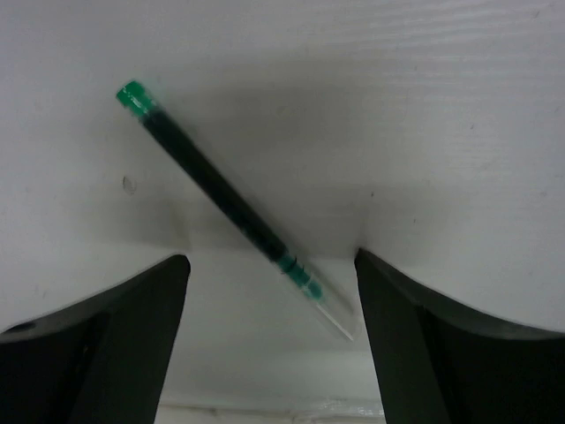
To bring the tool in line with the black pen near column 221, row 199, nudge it left.
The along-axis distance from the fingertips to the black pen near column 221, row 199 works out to 1.2 cm.
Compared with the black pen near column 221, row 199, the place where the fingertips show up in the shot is lower.
